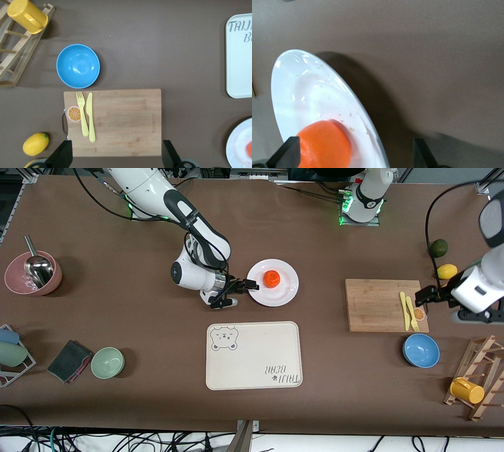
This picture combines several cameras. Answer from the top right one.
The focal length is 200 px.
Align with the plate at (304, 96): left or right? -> Left.
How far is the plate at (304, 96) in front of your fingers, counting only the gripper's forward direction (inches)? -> Approx. 3.4 inches.
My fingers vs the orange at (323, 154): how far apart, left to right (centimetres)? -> 3.6 centimetres to the left.
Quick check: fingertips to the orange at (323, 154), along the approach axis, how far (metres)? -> Approx. 0.027 metres.
